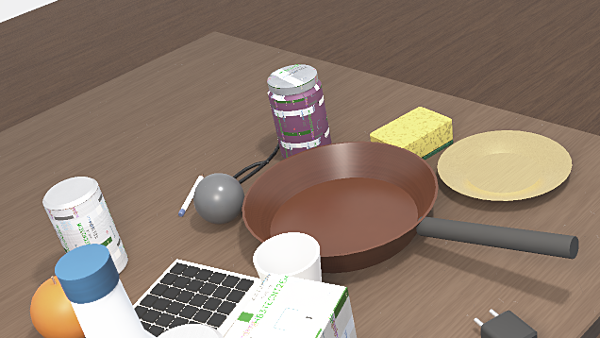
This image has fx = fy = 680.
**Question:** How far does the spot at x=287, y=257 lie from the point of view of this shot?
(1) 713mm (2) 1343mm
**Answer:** (1) 713mm

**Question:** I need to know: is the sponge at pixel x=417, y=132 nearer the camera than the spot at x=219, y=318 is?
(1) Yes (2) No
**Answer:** (2) No

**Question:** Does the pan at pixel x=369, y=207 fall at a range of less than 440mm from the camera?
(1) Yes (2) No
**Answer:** (2) No

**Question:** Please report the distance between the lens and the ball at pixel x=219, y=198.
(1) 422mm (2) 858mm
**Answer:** (2) 858mm

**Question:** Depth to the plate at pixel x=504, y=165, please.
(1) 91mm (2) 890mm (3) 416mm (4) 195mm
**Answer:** (2) 890mm

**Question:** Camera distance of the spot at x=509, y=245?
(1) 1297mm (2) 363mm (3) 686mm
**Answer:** (3) 686mm

